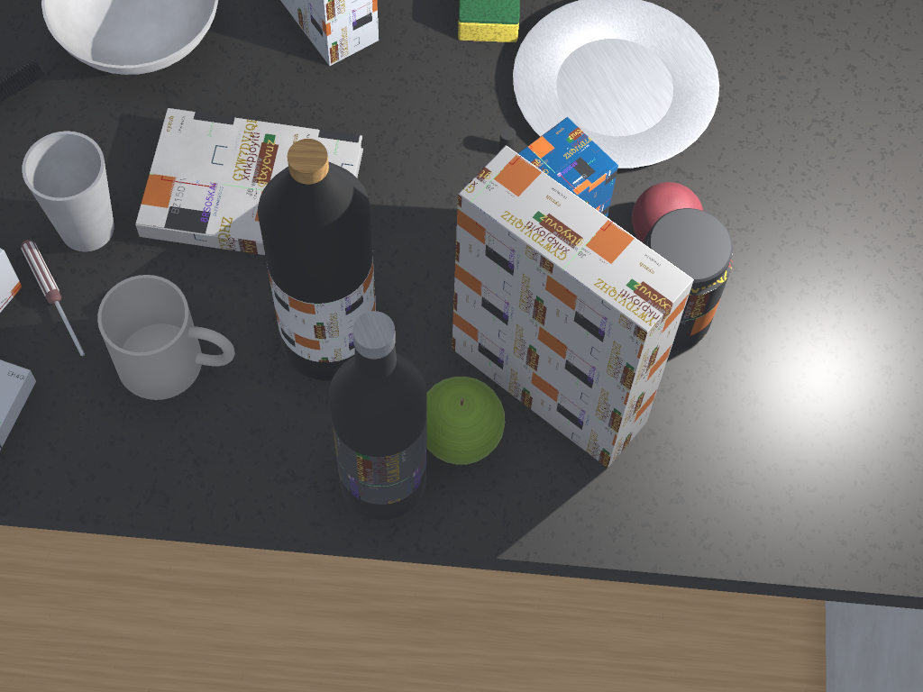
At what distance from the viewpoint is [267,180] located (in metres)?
1.511

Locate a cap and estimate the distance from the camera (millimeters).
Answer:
[507,138], 1529 millimeters

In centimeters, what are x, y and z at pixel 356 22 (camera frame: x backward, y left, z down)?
(-156.0, 10.2, -31.5)

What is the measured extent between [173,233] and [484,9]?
1.251 feet

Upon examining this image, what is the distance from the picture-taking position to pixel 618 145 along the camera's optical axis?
155.3cm

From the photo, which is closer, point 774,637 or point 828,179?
point 828,179

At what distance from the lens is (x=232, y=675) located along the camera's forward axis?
2106mm

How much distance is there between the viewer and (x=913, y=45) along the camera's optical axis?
1623 millimetres

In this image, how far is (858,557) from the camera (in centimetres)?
139.0

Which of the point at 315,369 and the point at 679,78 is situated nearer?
the point at 315,369

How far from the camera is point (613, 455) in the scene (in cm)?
140.0

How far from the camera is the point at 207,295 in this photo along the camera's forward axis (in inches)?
58.43

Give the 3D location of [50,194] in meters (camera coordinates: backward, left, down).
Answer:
(-1.469, 0.377, -0.139)

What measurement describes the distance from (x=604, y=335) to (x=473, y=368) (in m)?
0.257

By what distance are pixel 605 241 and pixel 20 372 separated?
0.553 meters

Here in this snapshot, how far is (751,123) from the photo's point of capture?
62.13 inches

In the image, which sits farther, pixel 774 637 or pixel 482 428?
pixel 774 637

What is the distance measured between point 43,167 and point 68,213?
57 millimetres

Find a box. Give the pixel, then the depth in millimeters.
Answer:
(562, 305), 1234 millimeters
